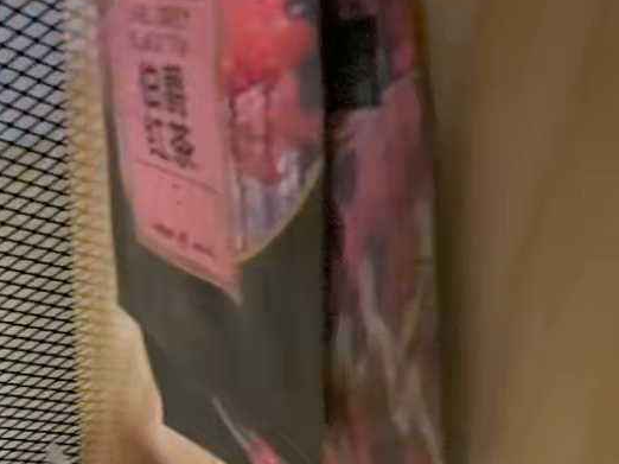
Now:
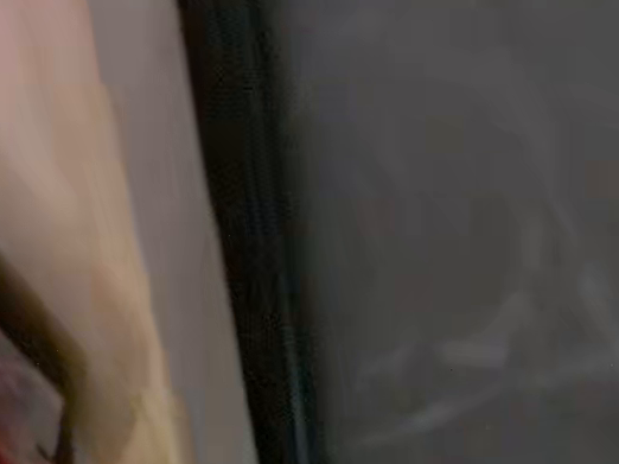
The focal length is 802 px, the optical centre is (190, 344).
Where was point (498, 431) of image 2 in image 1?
out of view
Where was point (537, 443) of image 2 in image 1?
out of view
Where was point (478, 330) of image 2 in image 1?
out of view
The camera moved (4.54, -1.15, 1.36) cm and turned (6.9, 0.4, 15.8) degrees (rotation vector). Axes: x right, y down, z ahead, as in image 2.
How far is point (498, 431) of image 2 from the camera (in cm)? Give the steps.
In image 1: out of view, so can't triangulate
Estimated depth ~ 6.3 cm
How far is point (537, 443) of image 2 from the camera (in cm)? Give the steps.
In image 1: out of view, so can't triangulate
Estimated depth ~ 6.0 cm
